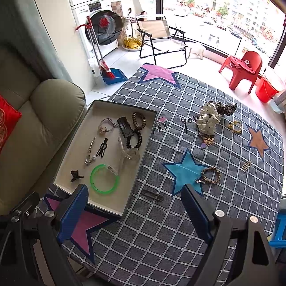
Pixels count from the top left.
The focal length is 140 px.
distance to point x=34, y=79 minus distance to the brown hair clip at x=152, y=195 = 0.361 m
greater camera distance (the red plastic chair at x=238, y=78, the shallow grey tray at x=76, y=154) = the red plastic chair
the folding chair at x=159, y=37 to the brown hair clip at x=152, y=195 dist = 1.726 m
camera-to-small gold clip at x=247, y=165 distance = 0.339 m
